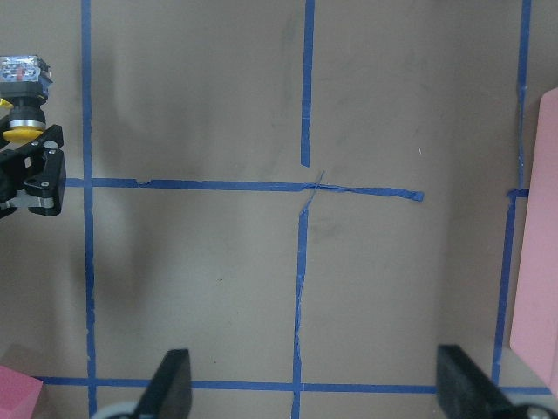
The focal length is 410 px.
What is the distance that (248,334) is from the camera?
0.473 metres

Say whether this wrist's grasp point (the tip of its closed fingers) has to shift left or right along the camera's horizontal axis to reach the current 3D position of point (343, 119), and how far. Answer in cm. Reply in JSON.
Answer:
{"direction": "right", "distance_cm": 5.8}

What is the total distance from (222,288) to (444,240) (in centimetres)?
25.9

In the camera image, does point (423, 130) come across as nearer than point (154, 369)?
Yes

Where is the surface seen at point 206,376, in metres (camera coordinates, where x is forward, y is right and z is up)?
(0.479, -0.087, -0.196)

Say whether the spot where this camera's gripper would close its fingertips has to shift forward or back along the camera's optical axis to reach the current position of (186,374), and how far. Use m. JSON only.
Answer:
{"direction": "back", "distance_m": 0.020}

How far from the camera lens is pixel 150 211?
458 millimetres

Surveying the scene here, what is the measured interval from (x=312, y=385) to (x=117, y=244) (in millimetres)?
281

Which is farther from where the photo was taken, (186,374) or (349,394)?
(349,394)

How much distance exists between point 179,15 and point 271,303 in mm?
334

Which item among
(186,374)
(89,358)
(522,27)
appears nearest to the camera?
(186,374)

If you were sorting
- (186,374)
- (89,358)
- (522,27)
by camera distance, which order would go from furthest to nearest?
(89,358)
(522,27)
(186,374)

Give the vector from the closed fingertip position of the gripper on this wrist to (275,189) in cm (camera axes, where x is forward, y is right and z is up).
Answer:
(29.5, -1.8, 8.2)

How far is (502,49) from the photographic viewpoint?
439mm

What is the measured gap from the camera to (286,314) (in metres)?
0.471

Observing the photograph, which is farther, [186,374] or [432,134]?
[432,134]

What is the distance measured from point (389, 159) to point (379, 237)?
0.089m

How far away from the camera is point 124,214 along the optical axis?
458mm

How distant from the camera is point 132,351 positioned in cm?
47.5

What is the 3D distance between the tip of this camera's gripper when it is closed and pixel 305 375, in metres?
0.347

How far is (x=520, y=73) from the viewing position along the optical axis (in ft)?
1.449

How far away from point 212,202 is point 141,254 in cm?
10.2

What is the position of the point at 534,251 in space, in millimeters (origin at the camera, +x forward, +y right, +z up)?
(436, 276, -44)

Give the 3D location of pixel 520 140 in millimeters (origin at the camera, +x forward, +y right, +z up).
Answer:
(450, 268, 79)

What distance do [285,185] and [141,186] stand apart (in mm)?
162

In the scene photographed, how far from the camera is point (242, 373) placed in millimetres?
478

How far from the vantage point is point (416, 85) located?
443 millimetres
